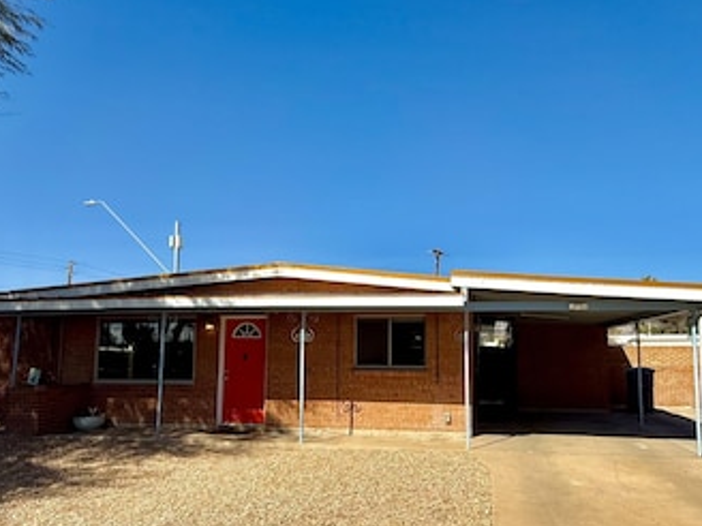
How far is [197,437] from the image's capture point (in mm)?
10976

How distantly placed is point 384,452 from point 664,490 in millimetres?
4145

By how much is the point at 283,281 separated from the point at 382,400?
2992mm

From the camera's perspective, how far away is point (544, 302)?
31.9 ft

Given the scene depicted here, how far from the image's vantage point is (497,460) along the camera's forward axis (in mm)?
8755

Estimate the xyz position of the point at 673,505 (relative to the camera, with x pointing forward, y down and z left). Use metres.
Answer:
(6.20, 2.69, -3.57)

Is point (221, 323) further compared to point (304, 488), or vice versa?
point (221, 323)

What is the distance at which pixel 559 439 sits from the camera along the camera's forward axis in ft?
34.9

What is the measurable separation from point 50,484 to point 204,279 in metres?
5.08

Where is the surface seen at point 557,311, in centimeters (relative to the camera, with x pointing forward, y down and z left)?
(983, 84, -351)

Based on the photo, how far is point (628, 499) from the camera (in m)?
6.50

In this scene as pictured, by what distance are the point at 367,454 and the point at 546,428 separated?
4.85m

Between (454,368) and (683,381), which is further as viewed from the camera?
(683,381)

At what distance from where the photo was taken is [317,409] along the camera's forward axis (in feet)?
37.7

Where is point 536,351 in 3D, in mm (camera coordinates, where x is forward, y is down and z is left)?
(16202, 2521, -5199)

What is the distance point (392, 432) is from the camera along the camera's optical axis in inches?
437

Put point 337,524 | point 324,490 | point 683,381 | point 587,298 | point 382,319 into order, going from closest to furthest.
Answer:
point 337,524
point 324,490
point 587,298
point 382,319
point 683,381

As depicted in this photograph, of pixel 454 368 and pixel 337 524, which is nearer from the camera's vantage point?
pixel 337 524

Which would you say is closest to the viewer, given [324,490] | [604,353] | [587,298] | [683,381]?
[324,490]

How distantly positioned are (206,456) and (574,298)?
251 inches

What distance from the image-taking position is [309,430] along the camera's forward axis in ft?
37.3

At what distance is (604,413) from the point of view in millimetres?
15099

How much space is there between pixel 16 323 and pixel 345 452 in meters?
7.76
